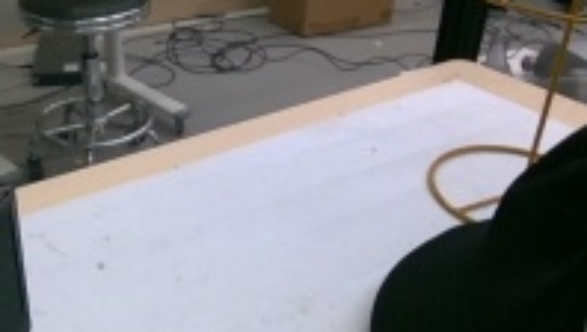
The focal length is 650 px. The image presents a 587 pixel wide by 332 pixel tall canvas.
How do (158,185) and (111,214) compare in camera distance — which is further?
(158,185)

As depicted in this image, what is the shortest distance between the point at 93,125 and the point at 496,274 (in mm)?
1553

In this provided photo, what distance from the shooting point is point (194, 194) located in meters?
0.548

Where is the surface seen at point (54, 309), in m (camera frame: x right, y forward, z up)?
(-0.160, 0.416, -0.096)

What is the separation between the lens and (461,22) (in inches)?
65.70

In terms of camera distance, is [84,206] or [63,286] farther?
[84,206]

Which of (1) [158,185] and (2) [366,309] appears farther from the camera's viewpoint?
(1) [158,185]

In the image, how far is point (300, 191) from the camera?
566mm

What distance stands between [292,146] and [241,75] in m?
1.963

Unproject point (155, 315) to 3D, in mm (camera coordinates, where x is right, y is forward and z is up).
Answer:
(-92, 418, -99)

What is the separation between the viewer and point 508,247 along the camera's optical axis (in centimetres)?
36.1

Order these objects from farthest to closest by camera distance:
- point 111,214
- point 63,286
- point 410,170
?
point 410,170, point 111,214, point 63,286

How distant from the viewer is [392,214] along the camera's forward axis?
54.3 centimetres

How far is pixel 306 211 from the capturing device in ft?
1.760

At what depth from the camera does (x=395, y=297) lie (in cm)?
42.6

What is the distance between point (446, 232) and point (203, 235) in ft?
0.600

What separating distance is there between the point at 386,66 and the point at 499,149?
6.979 ft

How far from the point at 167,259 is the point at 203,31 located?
2.635m

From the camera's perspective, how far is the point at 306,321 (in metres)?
0.425

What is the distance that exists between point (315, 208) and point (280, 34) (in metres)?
2.540

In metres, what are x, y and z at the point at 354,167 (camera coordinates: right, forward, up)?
(0.055, 0.606, -0.002)

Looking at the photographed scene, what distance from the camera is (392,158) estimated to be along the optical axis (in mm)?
626

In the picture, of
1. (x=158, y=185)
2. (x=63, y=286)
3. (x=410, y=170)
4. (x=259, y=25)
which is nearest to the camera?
(x=63, y=286)
